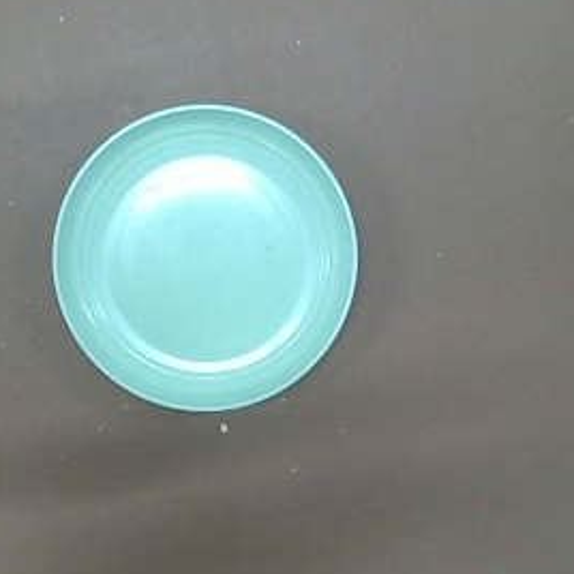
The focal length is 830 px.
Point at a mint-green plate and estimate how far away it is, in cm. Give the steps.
Location: (204, 236)
Opposite edges: (205, 106), (205, 410)
Apparent size = 410 - 106 = 304 px
Real size ≈ 19.9 cm
Distance from the camera = focal length * real size / apparent size = 830 * 19.9 / 304 = 54.3 cm
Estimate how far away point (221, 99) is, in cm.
54.7
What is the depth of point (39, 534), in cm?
59.7
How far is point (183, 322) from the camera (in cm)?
56.4
